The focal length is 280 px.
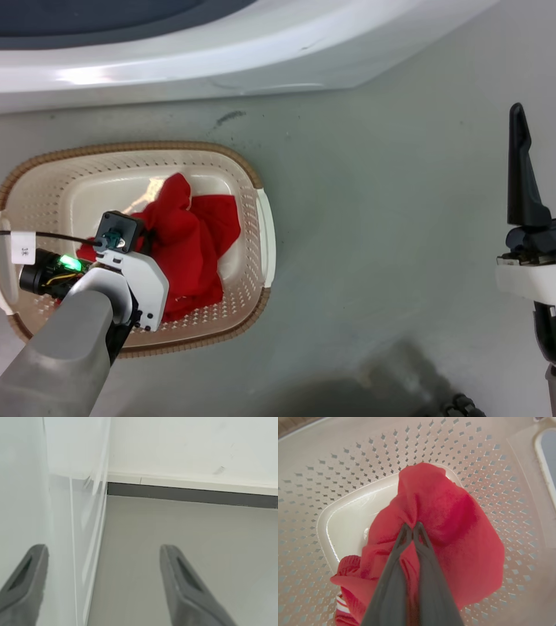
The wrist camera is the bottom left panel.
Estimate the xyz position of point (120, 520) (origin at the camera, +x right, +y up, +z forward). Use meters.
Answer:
(-0.054, 0.002, 0.781)

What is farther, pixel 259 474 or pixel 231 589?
pixel 259 474

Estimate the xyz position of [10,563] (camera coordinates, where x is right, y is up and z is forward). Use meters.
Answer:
(-0.098, -0.032, 0.202)

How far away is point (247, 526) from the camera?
81.1 centimetres

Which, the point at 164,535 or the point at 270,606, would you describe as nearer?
the point at 270,606

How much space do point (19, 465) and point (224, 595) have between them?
0.56 meters

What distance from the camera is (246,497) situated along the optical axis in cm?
85.8

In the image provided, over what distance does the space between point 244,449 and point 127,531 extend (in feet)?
1.21

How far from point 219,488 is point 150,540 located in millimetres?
263

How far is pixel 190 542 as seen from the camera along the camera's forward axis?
0.74m

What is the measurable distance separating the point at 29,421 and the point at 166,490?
74.0cm

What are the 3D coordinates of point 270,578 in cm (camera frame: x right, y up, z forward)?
(29.1, -12.9, 66.7)

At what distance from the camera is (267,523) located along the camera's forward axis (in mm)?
832

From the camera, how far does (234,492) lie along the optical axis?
2.768ft

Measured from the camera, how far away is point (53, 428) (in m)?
0.16

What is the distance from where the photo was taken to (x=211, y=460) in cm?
80.5

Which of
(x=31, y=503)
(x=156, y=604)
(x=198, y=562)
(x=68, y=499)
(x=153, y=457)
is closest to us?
(x=31, y=503)

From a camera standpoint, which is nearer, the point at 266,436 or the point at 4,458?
the point at 4,458

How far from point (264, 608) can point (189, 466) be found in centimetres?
41.3

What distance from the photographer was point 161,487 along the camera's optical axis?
2.817 ft

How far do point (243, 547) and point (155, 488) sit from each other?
292mm

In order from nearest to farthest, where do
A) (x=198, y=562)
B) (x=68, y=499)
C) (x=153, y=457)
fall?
1. (x=68, y=499)
2. (x=198, y=562)
3. (x=153, y=457)

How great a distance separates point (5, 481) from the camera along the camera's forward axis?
0.16 metres
